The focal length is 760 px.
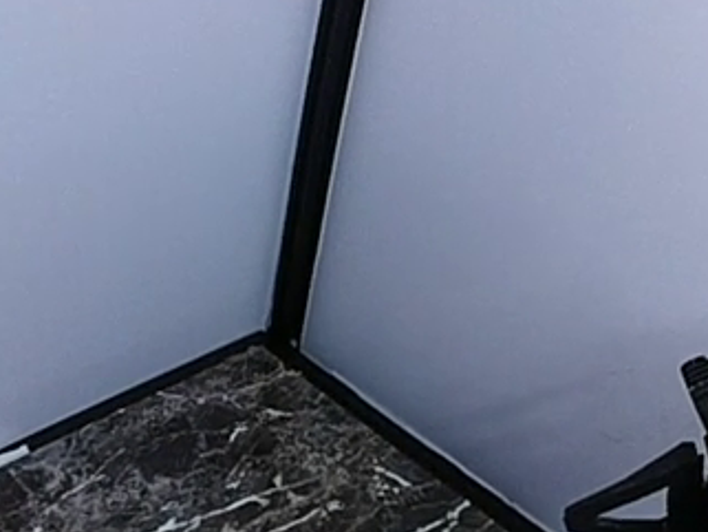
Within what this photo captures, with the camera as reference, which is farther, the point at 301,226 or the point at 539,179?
the point at 301,226

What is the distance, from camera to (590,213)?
61.1cm

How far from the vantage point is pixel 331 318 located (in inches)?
34.05

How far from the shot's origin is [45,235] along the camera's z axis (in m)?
0.600

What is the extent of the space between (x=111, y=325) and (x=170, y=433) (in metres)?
0.118

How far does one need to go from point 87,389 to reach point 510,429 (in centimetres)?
42.2

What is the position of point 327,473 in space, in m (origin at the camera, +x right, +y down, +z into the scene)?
(-0.025, 0.191, 0.683)

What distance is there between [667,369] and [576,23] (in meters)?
0.295

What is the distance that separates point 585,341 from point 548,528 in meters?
0.213

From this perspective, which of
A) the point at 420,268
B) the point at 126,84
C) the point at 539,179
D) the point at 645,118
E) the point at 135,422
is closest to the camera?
the point at 645,118

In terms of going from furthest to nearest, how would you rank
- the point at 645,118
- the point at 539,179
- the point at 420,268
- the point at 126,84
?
the point at 420,268 > the point at 539,179 > the point at 126,84 > the point at 645,118

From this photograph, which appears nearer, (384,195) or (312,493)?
(312,493)

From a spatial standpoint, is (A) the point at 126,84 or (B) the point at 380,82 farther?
(B) the point at 380,82

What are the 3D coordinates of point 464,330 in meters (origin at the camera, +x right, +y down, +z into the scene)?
(0.108, 0.062, 0.735)

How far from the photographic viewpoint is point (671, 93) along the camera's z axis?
1.755ft

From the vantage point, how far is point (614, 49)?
0.559 metres

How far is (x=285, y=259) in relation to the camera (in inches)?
33.47

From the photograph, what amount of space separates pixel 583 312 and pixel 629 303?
4.7cm

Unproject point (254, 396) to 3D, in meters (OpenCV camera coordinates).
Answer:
(-0.102, 0.131, 0.760)

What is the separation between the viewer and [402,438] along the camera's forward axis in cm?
77.5

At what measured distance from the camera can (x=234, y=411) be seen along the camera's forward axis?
0.734 metres

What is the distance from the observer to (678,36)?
0.519m

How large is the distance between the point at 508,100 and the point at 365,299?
28.4cm
